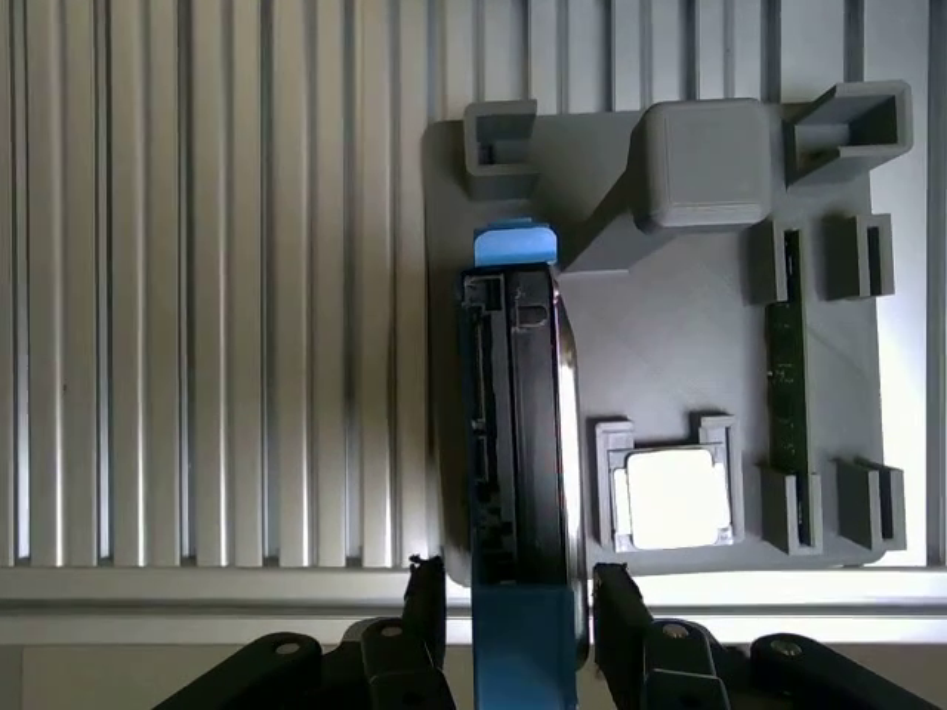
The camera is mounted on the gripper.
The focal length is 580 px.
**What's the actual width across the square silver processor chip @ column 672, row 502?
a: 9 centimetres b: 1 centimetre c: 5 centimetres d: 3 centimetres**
c

